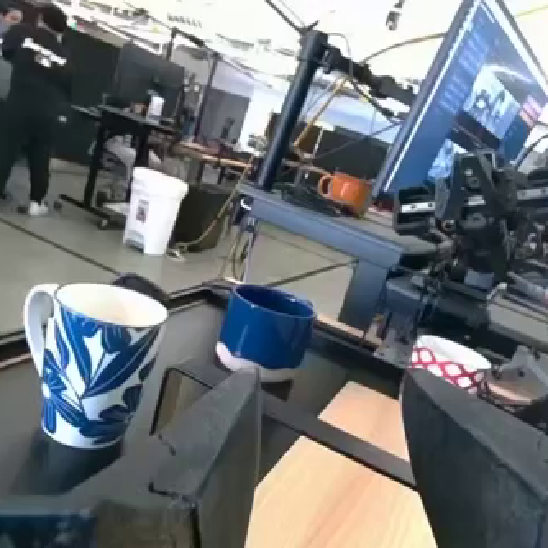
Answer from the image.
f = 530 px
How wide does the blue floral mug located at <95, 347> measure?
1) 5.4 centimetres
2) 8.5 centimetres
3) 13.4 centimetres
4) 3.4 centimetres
2
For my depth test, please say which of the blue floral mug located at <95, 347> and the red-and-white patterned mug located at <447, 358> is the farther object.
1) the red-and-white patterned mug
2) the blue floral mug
1
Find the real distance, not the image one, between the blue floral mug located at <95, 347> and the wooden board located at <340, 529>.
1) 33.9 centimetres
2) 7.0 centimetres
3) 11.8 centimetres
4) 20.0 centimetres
4
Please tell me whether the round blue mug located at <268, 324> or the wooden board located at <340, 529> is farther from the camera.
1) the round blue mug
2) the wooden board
1
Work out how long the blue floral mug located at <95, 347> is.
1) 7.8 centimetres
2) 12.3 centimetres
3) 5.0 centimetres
2
